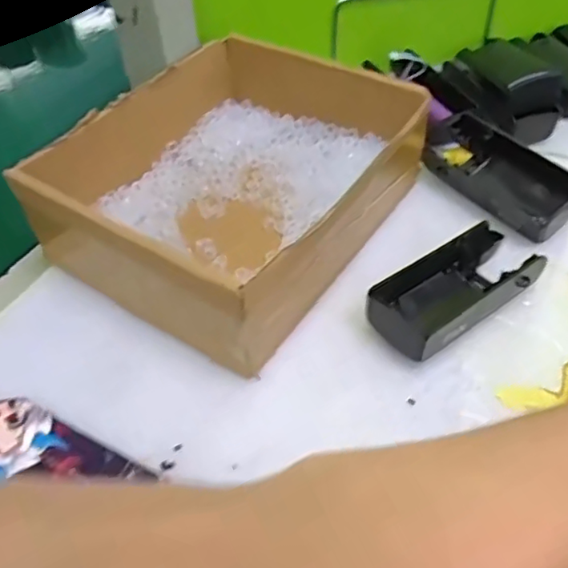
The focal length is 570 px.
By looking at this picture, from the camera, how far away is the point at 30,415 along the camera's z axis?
29.1 centimetres

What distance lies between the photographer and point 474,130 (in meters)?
0.407

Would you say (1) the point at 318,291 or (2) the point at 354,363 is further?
(1) the point at 318,291

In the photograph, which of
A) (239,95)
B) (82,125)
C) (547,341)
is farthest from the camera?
(239,95)

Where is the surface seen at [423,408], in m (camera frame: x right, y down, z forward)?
(0.072, 0.065, 0.294)

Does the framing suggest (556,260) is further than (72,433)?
Yes

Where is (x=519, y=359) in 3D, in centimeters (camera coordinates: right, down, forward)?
(12.9, 4.1, 31.1)

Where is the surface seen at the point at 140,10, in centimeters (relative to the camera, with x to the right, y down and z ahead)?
(-9.4, -17.9, 37.3)

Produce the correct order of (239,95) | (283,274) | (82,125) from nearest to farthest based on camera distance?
1. (283,274)
2. (82,125)
3. (239,95)

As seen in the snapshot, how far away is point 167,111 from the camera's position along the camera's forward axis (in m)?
0.408

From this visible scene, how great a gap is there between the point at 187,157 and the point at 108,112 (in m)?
0.072

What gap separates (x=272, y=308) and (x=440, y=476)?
16.7 cm

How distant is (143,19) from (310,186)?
155 mm

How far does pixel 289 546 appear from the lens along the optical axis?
0.298ft

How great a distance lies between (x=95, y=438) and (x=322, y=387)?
4.63 inches

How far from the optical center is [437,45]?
0.492 metres

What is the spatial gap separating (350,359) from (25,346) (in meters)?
0.182

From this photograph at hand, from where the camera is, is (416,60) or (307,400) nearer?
(307,400)

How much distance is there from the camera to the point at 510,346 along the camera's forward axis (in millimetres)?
316

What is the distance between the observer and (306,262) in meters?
0.305

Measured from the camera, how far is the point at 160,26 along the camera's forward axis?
14.97 inches

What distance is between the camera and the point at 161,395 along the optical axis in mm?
303

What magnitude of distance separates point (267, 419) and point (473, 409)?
10.6cm
